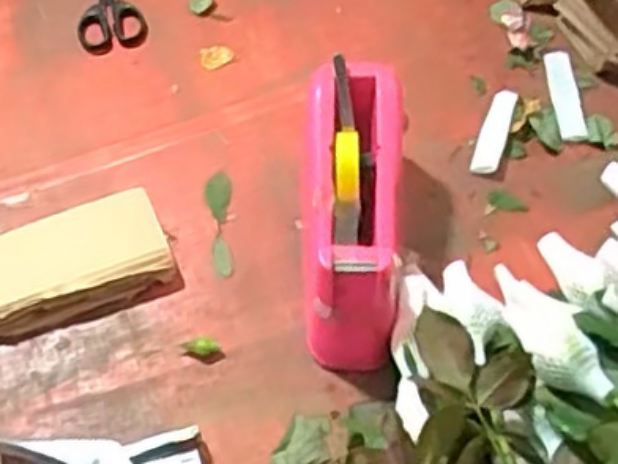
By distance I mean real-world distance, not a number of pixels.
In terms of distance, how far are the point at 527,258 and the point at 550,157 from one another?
0.097 metres

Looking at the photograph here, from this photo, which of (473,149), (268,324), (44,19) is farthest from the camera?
(44,19)

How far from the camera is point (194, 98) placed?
797 mm

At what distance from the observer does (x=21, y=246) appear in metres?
0.685

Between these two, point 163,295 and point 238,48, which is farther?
point 238,48

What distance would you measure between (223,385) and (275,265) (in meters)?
0.102

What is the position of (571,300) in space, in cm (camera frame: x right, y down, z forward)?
(17.1, 4.4, 61.7)

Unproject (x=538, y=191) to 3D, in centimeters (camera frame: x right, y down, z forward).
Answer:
(18.3, -3.3, 74.6)

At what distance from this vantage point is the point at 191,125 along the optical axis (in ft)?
2.553

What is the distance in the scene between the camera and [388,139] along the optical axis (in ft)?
2.195

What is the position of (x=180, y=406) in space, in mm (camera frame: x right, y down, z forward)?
(-91, 122, 641)

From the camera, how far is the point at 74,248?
679 millimetres

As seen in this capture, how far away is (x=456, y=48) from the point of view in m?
0.829

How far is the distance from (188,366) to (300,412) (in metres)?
0.088

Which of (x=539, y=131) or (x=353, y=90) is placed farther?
(x=539, y=131)

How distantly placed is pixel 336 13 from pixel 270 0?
7.0cm

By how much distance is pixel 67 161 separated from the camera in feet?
2.468

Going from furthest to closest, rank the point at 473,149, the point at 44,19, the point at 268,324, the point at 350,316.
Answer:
1. the point at 44,19
2. the point at 473,149
3. the point at 268,324
4. the point at 350,316

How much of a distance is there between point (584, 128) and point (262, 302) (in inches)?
12.29

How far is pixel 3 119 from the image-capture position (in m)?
0.798

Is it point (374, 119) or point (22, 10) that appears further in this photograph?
point (22, 10)

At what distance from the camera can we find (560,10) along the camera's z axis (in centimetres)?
81.0

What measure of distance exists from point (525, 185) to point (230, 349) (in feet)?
0.903
